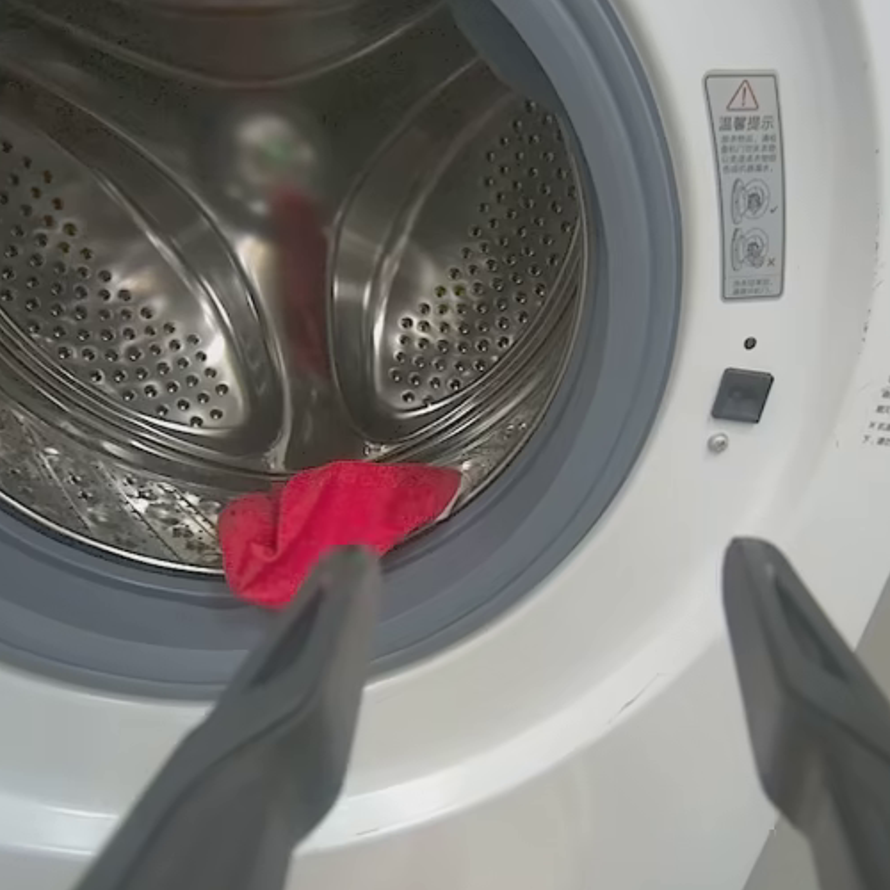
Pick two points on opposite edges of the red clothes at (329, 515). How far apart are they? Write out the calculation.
True span ≈ 10.3 cm
Edge pixels: (224, 571), (426, 465)
Apparent span = √((426 − 224)² + (571 − 465)²) = 228 px
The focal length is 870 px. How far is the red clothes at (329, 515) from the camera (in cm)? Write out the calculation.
Depth = focal length × true span / apparent span = 870 × 10.3 / 228 = 39.3 cm
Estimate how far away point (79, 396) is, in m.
0.66
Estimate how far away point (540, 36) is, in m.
0.27
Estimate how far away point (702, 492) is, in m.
0.38
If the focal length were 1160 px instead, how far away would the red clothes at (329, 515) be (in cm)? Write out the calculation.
Depth = focal length × true span / apparent span = 1160 × 10.3 / 228 = 52.4 cm
